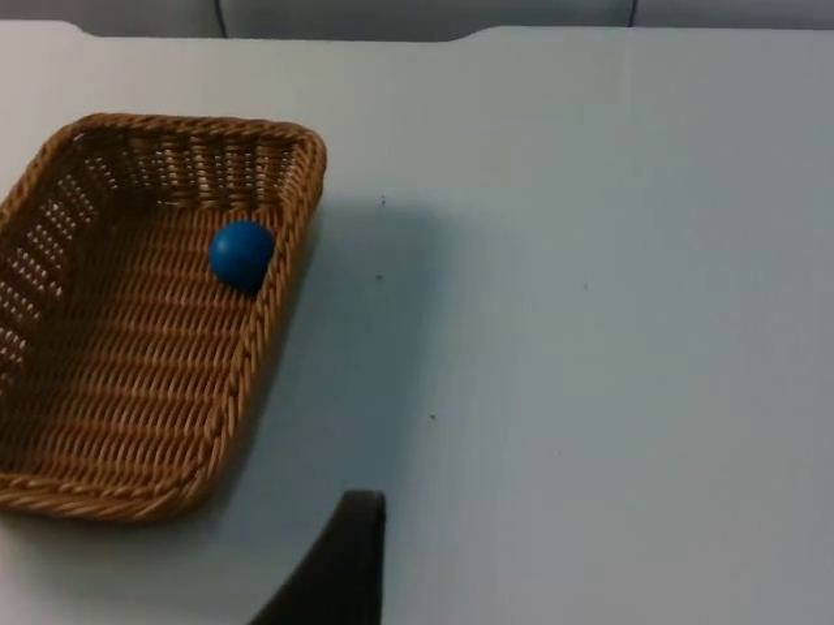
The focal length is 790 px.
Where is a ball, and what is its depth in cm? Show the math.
Position in the image: (241, 254)
Edge pixels: (228, 287), (252, 220)
Span in the image = sqrt((252 - 228)**2 + (287 - 220)**2) = 71 px
True span ~ 4.5 cm
Depth = focal length * true span / span in the image = 790 * 4.5 / 71 = 50.1 cm
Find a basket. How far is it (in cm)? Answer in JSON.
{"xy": [77, 405], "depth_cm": 47.2}
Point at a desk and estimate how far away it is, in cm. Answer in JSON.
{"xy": [600, 288], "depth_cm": 52.3}
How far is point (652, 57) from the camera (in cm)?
70.1
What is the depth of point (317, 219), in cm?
58.1
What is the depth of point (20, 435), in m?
0.461
